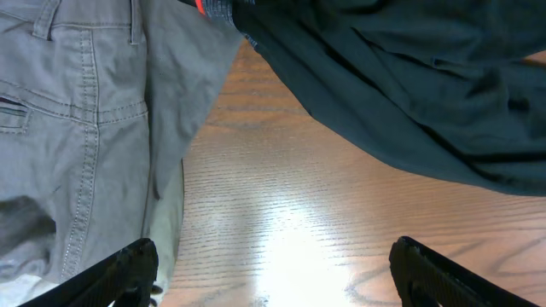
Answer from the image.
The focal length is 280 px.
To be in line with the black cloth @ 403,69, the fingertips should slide 13.4 cm right.
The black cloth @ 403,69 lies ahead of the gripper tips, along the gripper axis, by 22.7 cm.
